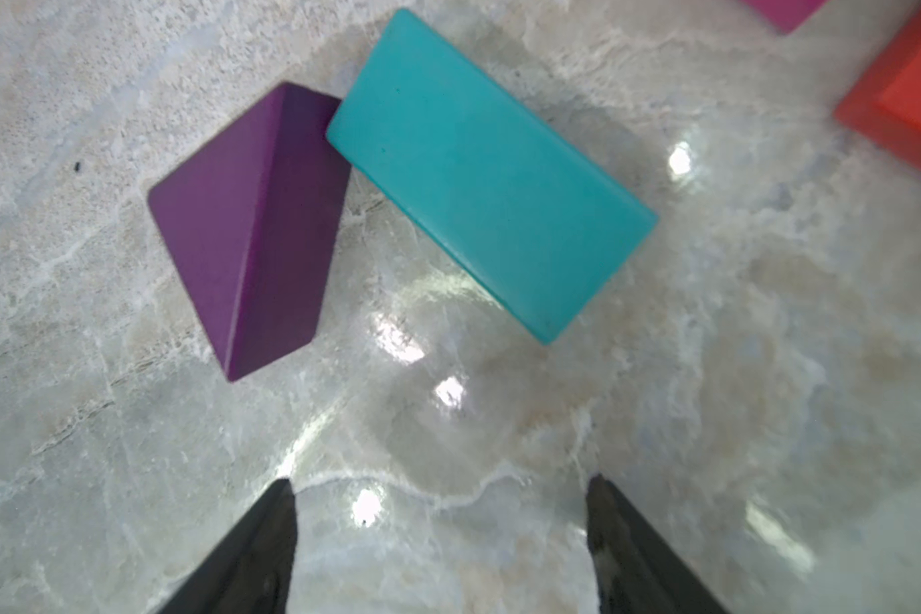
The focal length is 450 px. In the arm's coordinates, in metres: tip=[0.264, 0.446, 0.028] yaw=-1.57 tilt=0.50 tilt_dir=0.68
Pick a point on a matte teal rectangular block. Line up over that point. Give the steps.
Matte teal rectangular block: at (490, 174)
Going straight down, the gripper lands at: (468, 468)
Gap right in the picture ~ 0.009 m
Gap up in the picture ~ 0.064 m
Picture right, in the arm's axes = (cos(yaw), sin(yaw)) = (cos(-1.57), sin(-1.57)) = (0.001, -1.000)
Picture up, in the arm's axes = (-sin(yaw), cos(yaw)) = (1.000, 0.001)
Move = gap right * picture right + gap up * picture up = 0.009 * (0.001, -1.000) + 0.064 * (1.000, 0.001) = (0.064, -0.009) m
Goal = tip + move = (0.264, 0.446) + (0.064, -0.009) = (0.328, 0.437) m
Length of the move = sqrt(0.064**2 + (-0.009)**2) = 0.065 m
Already lined up (within 0.02 m)? 0.065 >= 0.02, so no
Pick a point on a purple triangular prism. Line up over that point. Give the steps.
Purple triangular prism: at (249, 226)
Going straight down, the gripper lands at: (468, 468)
Gap right in the picture ~ -0.034 m
Gap up in the picture ~ 0.054 m
Picture right, in the arm's axes = (cos(yaw), sin(yaw)) = (cos(-1.57), sin(-1.57)) = (0.001, -1.000)
Picture up, in the arm's axes = (-sin(yaw), cos(yaw)) = (1.000, 0.001)
Move = gap right * picture right + gap up * picture up = -0.034 * (0.001, -1.000) + 0.054 * (1.000, 0.001) = (0.054, 0.034) m
Goal = tip + move = (0.264, 0.446) + (0.054, 0.034) = (0.318, 0.480) m
Length of the move = sqrt(0.054**2 + 0.034**2) = 0.064 m
Already lined up (within 0.02 m)? 0.064 >= 0.02, so no
